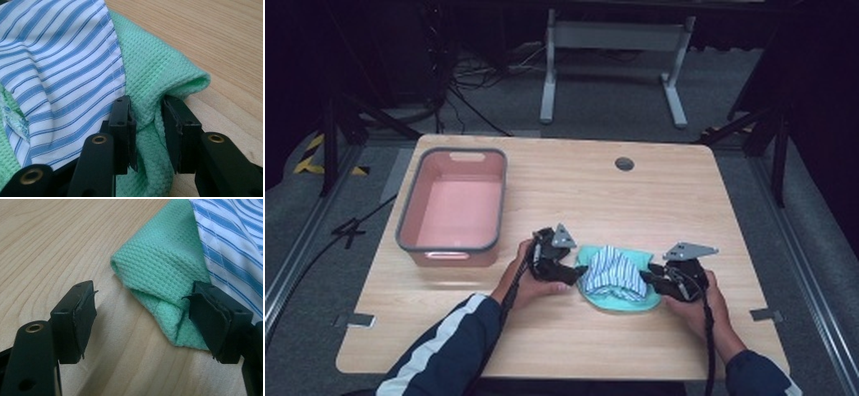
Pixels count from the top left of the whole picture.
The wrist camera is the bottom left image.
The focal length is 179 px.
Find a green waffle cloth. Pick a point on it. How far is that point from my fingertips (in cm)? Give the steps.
Where the fingertips would meet: at (146, 301), depth ≈ 11.2 cm
Green waffle cloth: at (158, 281), depth ≈ 9.0 cm
Ahead = object depth − fingertip depth = 9.0 − 11.2 = -2.2 cm
Right of the fingertips ≈ 0.4 cm
Down from the fingertips ≈ -1.0 cm
Straight-line distance = √(ahead² + right² + down²) = √((-2.2)² + 0.4² + (-1.0)²) = 2.4 cm
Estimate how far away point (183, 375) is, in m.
0.093
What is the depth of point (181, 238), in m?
0.101
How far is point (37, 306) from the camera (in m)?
0.110
